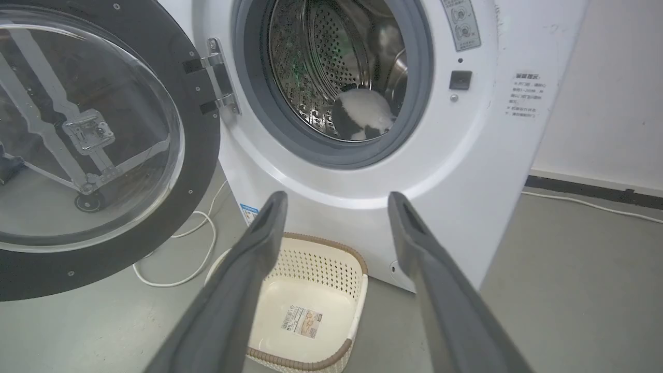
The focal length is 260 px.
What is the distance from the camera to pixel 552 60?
234 mm

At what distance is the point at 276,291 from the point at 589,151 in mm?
943

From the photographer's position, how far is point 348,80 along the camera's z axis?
0.70 m

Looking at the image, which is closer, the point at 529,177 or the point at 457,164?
the point at 457,164

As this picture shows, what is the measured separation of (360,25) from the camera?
0.66m

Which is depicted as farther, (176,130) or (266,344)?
(266,344)

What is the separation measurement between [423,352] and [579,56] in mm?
787

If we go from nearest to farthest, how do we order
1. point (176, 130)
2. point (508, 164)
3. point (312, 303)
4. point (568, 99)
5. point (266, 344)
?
point (508, 164)
point (176, 130)
point (266, 344)
point (312, 303)
point (568, 99)

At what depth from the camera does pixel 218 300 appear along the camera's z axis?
0.06 m

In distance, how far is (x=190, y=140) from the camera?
459 millimetres

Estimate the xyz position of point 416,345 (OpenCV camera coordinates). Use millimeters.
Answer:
(179, 330, 507)

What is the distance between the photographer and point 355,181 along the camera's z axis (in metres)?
0.47

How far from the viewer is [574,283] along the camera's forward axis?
0.56 metres

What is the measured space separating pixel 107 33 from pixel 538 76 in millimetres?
525

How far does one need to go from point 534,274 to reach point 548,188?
0.36 metres

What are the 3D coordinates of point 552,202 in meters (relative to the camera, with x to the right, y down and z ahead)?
(0.692, 0.057, 0.761)

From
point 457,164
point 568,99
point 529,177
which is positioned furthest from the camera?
point 529,177

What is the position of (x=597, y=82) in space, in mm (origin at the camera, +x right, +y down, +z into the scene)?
(681, -256, 601)

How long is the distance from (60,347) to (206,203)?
55.1cm

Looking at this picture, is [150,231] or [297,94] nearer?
[150,231]

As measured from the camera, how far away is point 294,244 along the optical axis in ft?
1.92

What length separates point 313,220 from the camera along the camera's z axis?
0.58 meters

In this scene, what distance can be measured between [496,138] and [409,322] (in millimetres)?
434
